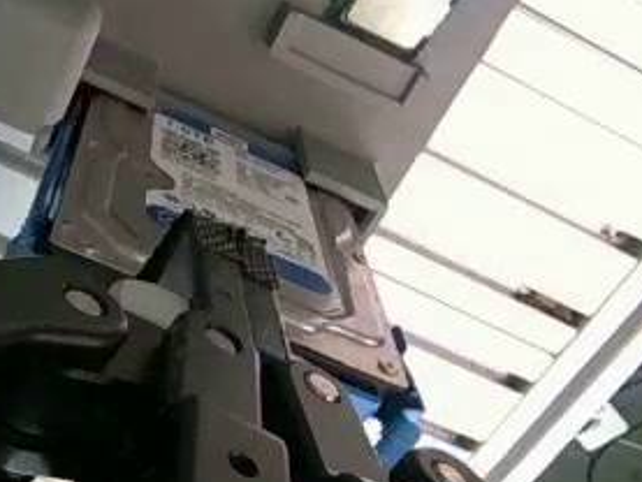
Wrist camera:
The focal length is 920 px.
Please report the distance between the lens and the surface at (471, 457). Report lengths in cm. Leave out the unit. 46.2
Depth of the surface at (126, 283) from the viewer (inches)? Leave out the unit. 5.2
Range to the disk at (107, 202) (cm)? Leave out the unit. 24.5
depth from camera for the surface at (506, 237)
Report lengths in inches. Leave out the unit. 16.1
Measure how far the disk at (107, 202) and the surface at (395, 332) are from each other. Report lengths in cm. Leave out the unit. 9.1
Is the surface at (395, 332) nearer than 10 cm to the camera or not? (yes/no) no
